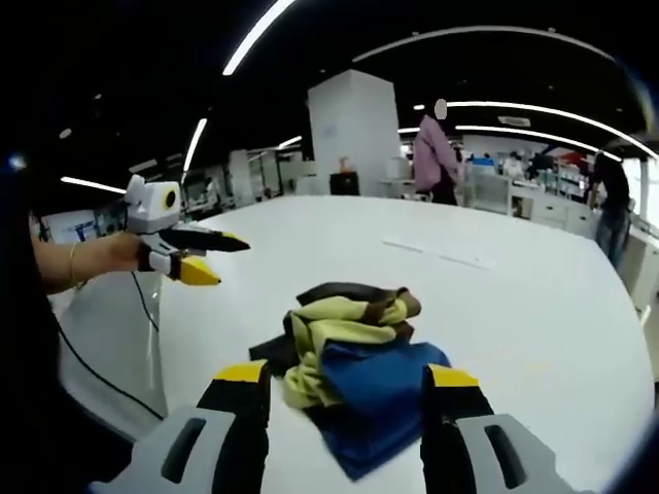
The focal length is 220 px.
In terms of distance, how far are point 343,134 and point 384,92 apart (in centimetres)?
109.4

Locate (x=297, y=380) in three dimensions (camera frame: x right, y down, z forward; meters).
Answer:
(-0.045, 0.114, 0.193)

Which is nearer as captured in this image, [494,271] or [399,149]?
[494,271]

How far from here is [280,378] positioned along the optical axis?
0.22 metres

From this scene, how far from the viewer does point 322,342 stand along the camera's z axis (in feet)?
0.59

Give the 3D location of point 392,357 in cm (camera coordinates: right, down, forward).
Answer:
(4.4, 8.1, 17.6)

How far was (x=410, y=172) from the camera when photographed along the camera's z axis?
8.027 feet

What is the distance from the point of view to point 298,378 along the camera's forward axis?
7.47 inches

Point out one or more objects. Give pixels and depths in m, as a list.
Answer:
- garment [345, 360]: 0.169 m

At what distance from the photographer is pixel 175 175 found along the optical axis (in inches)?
148.09

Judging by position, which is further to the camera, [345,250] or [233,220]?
[233,220]

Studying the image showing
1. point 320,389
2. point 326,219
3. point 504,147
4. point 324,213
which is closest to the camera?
point 320,389

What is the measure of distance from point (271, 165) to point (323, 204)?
476.3cm

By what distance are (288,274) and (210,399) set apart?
399mm

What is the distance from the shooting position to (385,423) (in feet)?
0.46

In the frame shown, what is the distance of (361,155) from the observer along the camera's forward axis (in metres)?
2.67

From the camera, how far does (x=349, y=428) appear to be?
0.15 meters

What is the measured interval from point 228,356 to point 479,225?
790 millimetres
